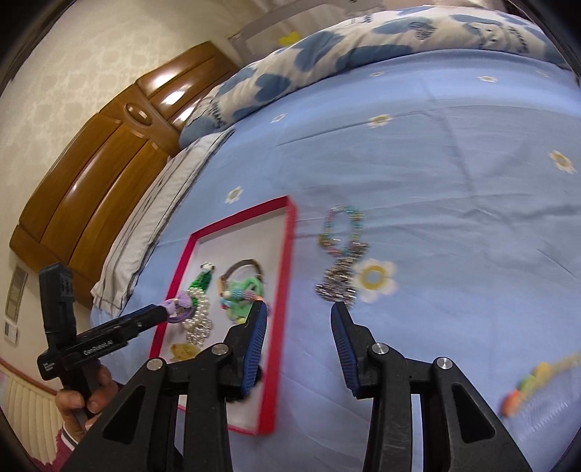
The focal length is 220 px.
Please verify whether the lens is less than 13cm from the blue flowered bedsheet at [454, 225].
no

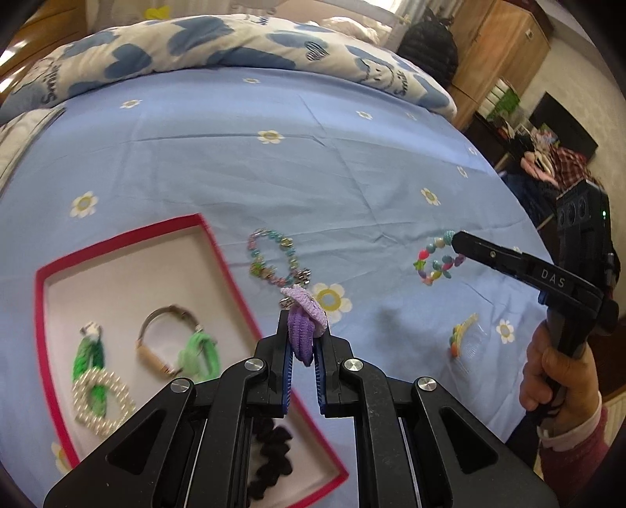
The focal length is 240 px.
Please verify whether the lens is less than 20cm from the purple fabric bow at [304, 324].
yes

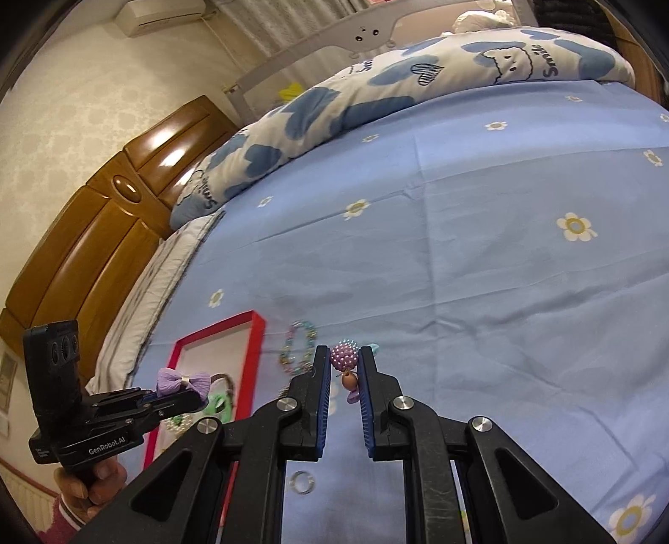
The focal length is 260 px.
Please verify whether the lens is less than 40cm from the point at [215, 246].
no

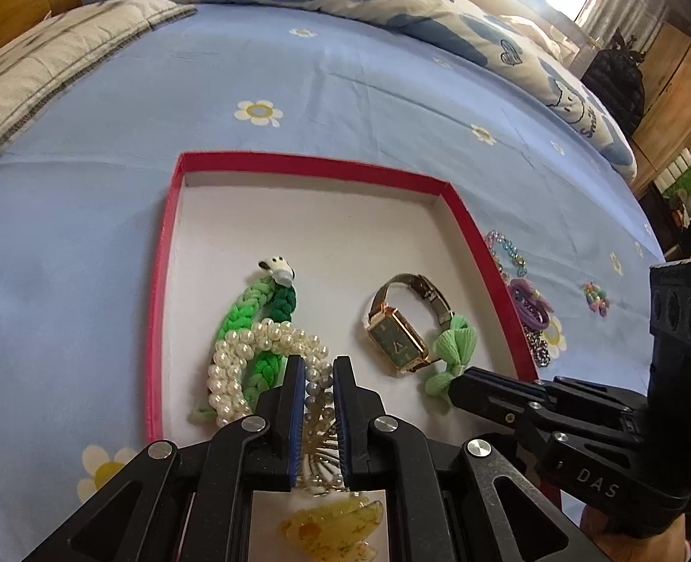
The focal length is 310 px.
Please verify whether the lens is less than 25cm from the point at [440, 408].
yes

